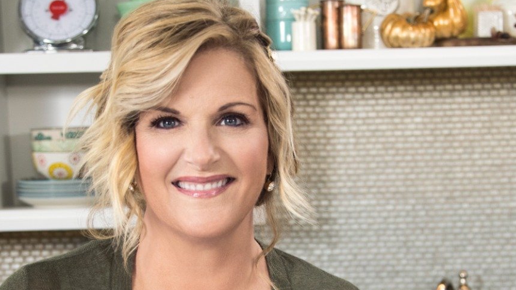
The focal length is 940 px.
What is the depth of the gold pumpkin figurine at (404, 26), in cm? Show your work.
Edges: (379, 29), (435, 29)
True size ≈ 13.2 cm
Apparent size = 435 - 379 = 56 px
Distance from the camera = focal length · true size / apparent size = 940 · 13.2 / 56 = 221.6 cm
